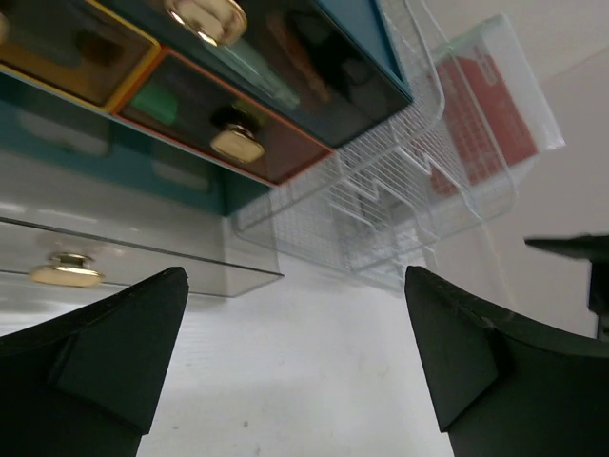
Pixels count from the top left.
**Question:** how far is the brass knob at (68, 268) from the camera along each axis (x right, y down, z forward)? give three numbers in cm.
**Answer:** [-14.7, 2.2, 22.7]

